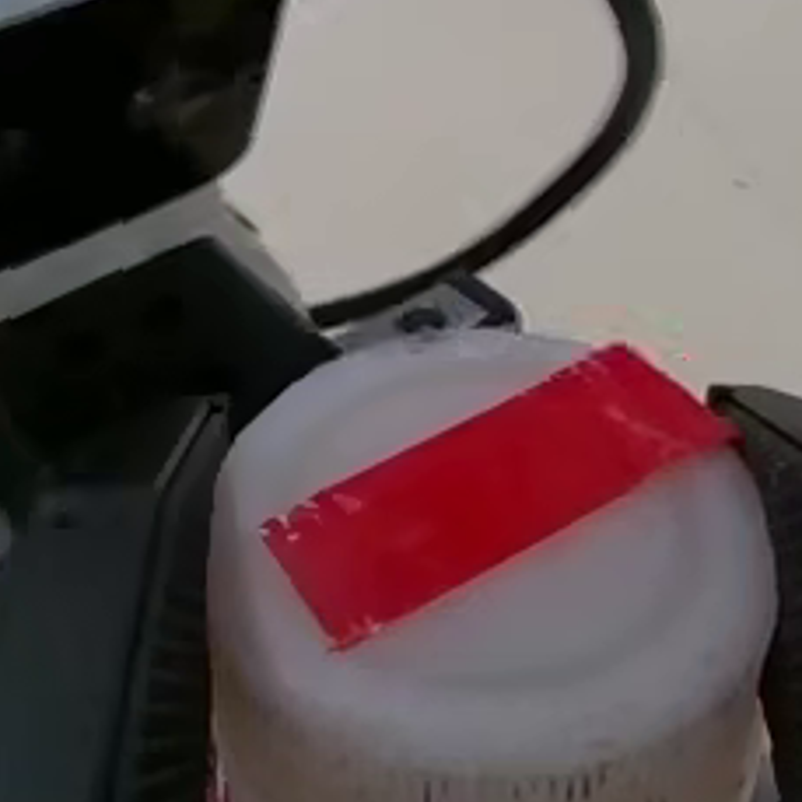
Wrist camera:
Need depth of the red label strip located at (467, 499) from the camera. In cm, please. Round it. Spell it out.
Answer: Nine centimetres
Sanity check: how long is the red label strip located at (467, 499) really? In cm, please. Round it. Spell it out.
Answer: Three centimetres
